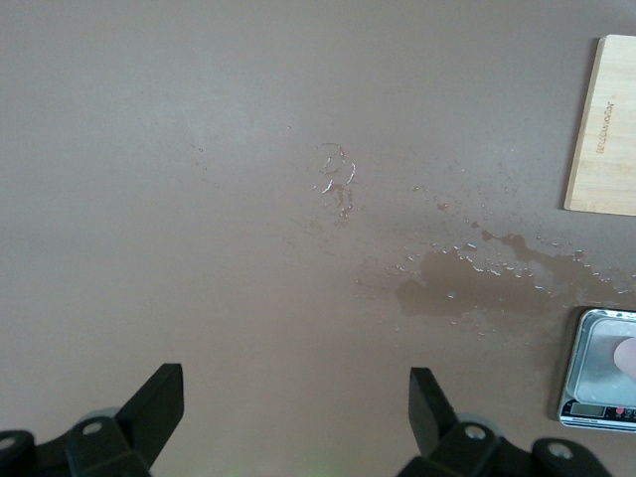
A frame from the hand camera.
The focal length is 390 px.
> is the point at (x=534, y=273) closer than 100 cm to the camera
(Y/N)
Y.
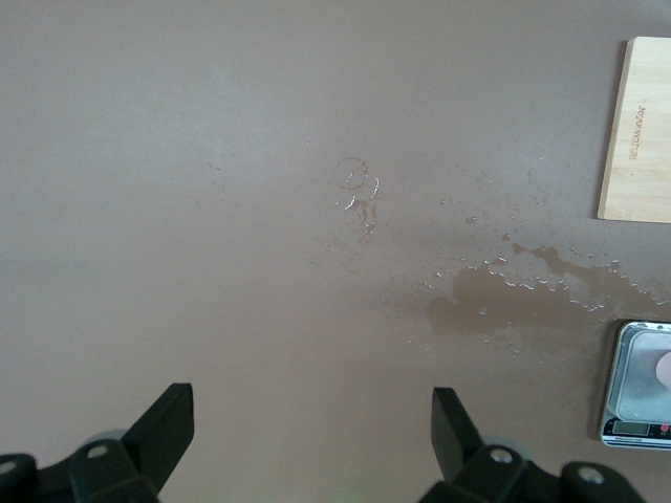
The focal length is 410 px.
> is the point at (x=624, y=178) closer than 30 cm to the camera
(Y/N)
N.
